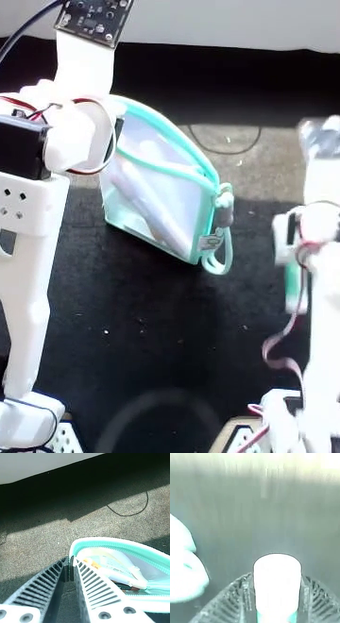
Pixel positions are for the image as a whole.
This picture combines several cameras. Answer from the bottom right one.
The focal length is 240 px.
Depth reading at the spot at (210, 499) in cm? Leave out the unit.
24.3

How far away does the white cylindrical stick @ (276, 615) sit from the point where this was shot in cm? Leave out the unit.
11.6

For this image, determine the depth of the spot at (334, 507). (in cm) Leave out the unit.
22.9

